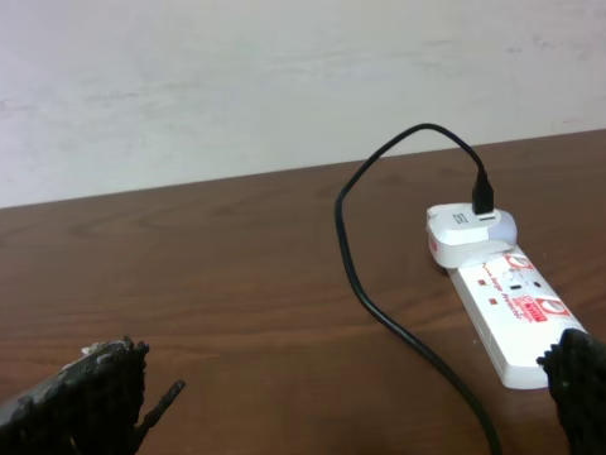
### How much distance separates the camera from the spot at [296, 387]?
0.293 m.

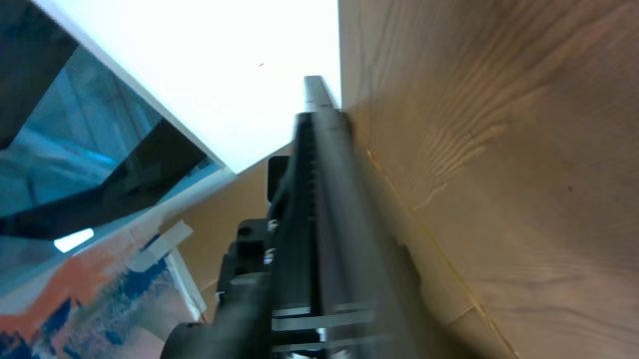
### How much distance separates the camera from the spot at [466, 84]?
0.371 m.

